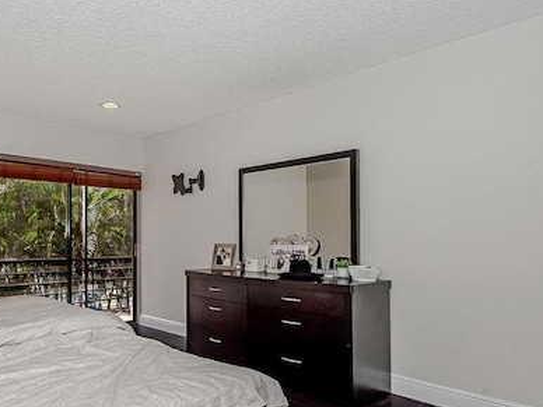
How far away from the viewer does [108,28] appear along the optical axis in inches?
103

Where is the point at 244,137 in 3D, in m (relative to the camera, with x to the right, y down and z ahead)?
(-0.28, -0.64, 4.42)

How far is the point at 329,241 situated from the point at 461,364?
122 centimetres

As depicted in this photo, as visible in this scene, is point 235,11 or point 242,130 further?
point 242,130

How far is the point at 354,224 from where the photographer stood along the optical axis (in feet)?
11.7

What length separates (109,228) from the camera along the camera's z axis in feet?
17.1

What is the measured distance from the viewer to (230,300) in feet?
12.2

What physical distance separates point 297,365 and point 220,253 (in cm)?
155

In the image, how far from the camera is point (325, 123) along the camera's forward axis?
3814mm

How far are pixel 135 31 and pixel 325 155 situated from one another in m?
1.76

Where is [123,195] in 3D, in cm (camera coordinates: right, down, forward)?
(-184, -10, 540)

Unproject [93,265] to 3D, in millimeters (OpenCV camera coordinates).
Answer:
(-2093, 723, 5000)

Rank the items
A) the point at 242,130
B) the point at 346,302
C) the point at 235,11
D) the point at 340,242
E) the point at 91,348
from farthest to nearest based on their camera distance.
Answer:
the point at 242,130 → the point at 340,242 → the point at 346,302 → the point at 235,11 → the point at 91,348

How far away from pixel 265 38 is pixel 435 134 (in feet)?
4.33

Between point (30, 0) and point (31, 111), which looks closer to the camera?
point (30, 0)

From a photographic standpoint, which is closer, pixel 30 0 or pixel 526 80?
pixel 30 0

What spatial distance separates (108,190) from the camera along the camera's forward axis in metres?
5.20

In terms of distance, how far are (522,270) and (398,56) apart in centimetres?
162

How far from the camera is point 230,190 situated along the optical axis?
4522 mm

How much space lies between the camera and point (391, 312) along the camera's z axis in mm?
3377

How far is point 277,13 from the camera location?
103 inches

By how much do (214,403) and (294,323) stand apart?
1726 millimetres

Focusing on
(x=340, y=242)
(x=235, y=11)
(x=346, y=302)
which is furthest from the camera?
(x=340, y=242)
